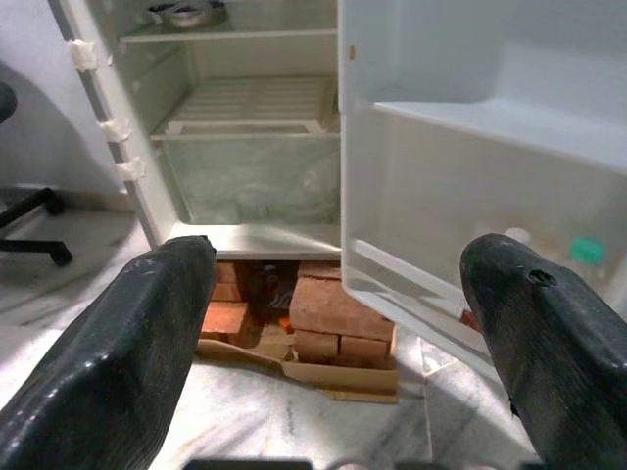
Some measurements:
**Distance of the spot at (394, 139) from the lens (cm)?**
Roughly 50.1 centimeters.

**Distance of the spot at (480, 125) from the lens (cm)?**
Roughly 40.6 centimeters.

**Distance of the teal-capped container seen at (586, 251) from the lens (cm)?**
Roughly 42.5 centimeters.

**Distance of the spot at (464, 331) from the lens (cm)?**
Roughly 56.7 centimeters.

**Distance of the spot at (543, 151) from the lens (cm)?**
Roughly 36.9 centimeters.

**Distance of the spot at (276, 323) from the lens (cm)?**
Roughly 98.9 centimeters.

